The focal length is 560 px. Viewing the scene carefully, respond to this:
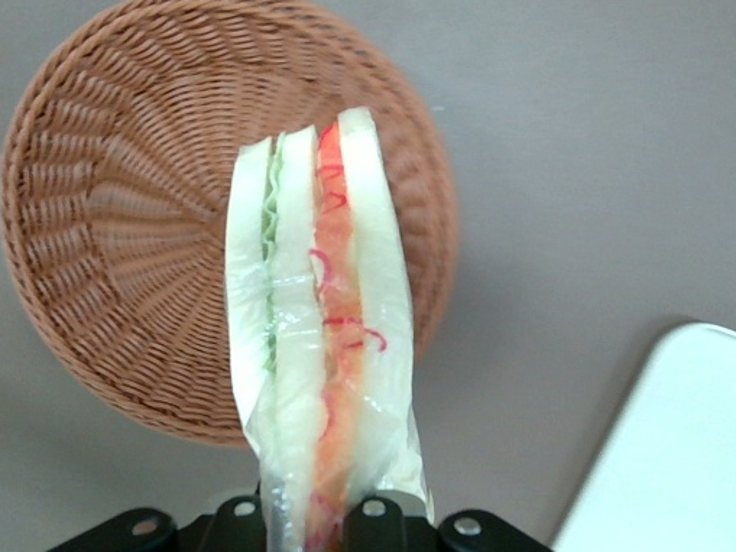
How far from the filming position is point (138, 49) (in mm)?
345

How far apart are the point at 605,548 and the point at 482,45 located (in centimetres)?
39.9

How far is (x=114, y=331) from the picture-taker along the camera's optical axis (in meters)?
0.40

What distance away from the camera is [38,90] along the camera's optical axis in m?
0.34

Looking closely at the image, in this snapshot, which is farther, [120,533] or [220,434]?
[220,434]

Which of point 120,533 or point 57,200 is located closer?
point 120,533

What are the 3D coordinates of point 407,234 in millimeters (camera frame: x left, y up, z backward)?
(-26, 27, -372)

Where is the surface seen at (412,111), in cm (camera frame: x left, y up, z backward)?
(-2.6, 9.5, -32.5)

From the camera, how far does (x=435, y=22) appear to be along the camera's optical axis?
1.214ft

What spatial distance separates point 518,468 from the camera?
441 mm

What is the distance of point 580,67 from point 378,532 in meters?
0.35

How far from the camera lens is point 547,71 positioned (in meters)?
0.37

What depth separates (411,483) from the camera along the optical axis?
0.13 meters

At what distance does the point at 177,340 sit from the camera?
416mm

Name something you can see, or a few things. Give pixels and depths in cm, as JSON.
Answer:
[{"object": "tray", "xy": [712, 479], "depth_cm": 43.1}]

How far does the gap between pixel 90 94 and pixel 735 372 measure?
1.600 feet

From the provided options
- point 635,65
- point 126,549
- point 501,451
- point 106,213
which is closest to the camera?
point 126,549

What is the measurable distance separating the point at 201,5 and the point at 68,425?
0.34 meters
